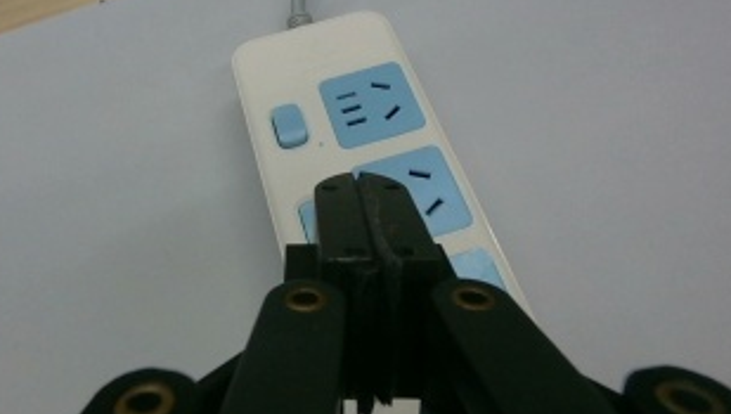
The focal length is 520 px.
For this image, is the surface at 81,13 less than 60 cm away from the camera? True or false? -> true
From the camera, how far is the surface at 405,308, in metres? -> The camera is 0.079 m from the surface at 405,308.
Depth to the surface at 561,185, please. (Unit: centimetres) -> 21.9 cm.
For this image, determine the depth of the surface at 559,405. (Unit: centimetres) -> That's 5.6 cm.
